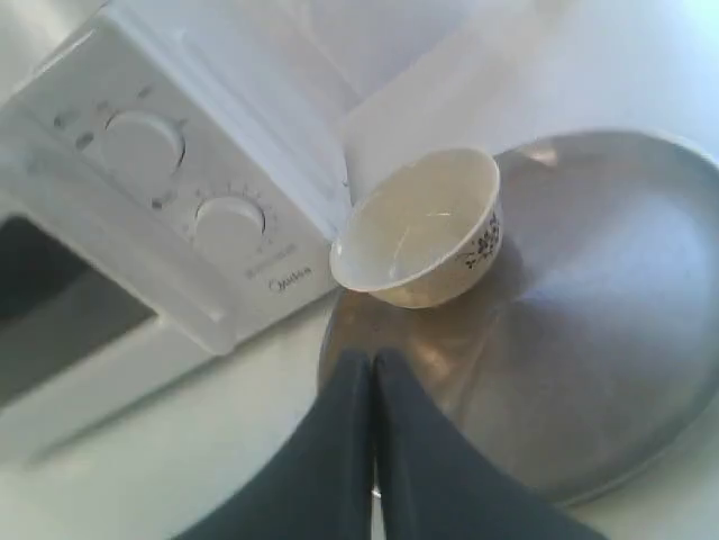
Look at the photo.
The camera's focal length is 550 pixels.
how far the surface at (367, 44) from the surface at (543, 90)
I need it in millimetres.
288
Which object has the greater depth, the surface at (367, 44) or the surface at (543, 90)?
surface at (367, 44)
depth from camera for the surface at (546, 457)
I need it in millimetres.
249
